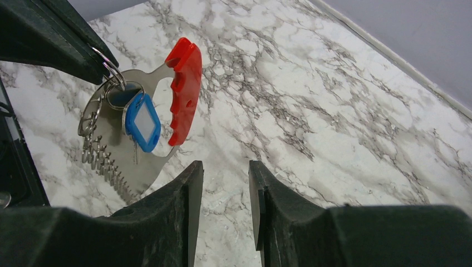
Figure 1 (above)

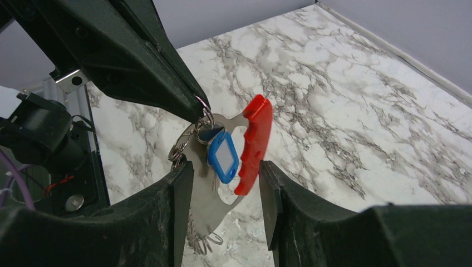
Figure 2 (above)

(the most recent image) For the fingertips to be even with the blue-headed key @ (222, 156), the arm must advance 0.2 inches.
